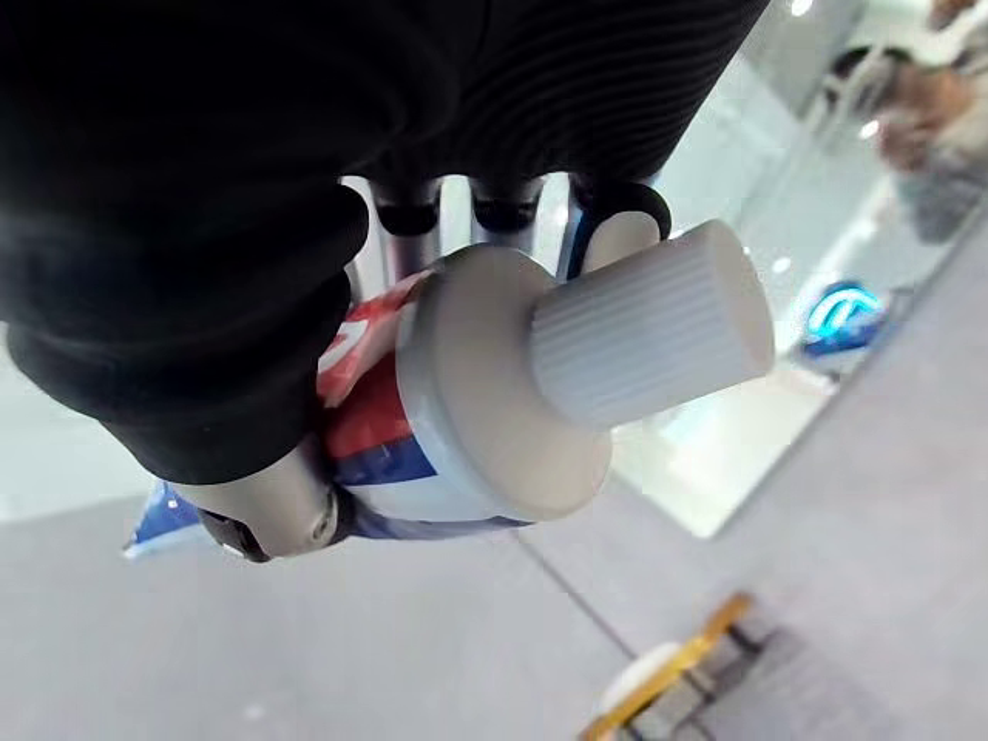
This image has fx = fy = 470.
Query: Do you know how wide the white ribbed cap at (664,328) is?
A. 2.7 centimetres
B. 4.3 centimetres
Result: A
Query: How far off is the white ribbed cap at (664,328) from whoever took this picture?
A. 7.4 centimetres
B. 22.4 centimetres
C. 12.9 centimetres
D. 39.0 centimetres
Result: A
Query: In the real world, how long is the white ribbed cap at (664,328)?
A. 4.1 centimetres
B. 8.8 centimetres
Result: A
